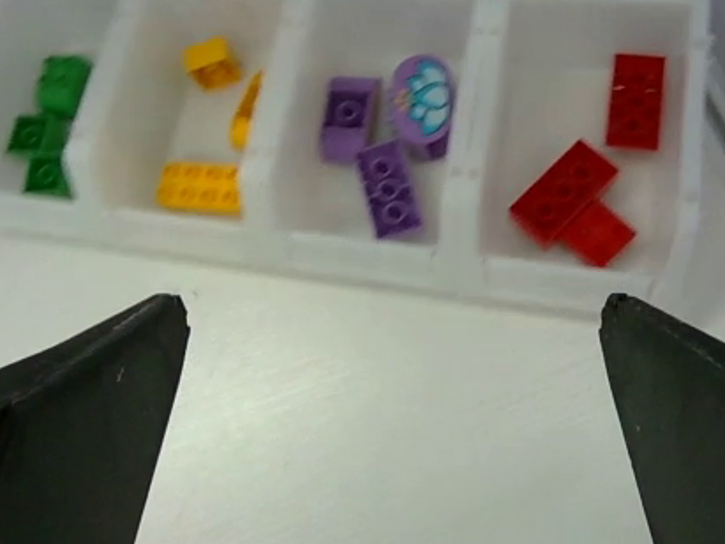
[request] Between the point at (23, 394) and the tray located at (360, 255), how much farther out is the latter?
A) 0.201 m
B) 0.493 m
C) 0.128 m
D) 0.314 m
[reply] D
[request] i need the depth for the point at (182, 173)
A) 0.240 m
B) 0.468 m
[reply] B
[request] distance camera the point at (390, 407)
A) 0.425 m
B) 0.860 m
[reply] A
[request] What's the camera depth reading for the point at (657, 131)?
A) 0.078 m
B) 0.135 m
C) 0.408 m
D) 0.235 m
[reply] C
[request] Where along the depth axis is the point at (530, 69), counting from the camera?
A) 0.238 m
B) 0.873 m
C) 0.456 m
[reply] C
